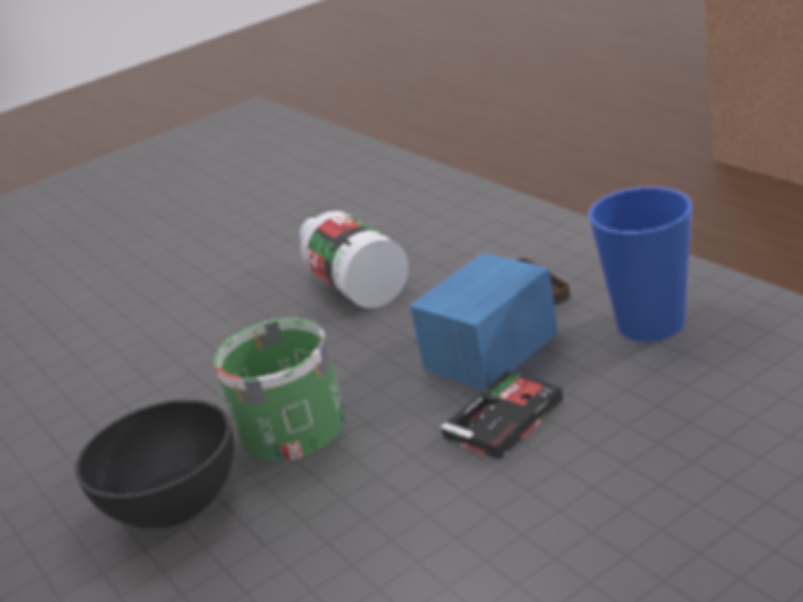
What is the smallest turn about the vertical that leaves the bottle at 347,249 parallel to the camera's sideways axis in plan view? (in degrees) About 59 degrees
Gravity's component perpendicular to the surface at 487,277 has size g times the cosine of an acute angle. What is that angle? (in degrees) About 0 degrees
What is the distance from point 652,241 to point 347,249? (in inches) About 12.0 in
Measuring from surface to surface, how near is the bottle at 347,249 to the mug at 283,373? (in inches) About 4.9 in
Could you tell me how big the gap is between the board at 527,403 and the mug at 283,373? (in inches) About 3.6 in
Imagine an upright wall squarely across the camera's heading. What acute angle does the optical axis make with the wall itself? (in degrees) About 61 degrees
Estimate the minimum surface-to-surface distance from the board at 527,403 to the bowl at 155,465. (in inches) About 6.2 in
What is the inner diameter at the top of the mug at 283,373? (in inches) About 3.3 in
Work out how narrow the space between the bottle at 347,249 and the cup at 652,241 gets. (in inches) About 8.2 in
